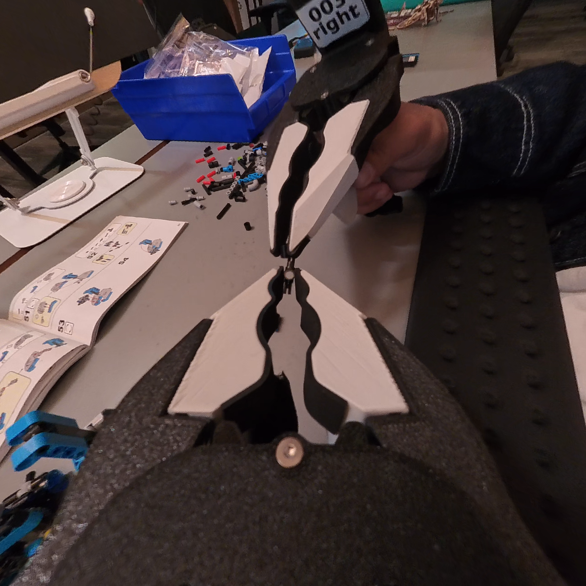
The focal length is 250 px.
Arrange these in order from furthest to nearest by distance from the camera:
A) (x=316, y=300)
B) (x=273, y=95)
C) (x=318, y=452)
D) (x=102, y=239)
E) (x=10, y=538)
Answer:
(x=273, y=95)
(x=102, y=239)
(x=10, y=538)
(x=316, y=300)
(x=318, y=452)

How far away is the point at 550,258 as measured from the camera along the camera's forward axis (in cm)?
20.1

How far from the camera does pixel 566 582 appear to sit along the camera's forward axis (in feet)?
0.35

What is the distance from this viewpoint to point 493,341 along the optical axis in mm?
170

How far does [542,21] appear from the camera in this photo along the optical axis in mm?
2726

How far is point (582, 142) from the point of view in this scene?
0.692 ft

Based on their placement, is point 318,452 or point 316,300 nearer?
point 318,452

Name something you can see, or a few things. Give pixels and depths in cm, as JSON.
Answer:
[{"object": "blue bin", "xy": [203, 104], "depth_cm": 41.5}, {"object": "grey table", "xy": [196, 285], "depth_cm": 26.8}, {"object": "thin black pin", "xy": [289, 262], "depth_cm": 14.6}, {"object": "open instruction booklet", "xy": [79, 294], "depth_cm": 26.5}]

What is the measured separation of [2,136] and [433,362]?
0.51m

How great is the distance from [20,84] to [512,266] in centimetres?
55.4

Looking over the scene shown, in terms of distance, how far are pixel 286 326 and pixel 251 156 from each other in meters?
0.32

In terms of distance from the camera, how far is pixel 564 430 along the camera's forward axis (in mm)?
137

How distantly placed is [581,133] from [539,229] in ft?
0.27

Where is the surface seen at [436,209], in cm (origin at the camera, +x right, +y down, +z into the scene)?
(15.5, -9.0, 26.6)

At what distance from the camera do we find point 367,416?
0.205 ft

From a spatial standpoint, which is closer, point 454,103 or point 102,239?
point 454,103

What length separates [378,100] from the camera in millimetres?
142

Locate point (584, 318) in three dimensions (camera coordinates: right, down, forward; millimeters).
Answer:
(219, 19, 184)
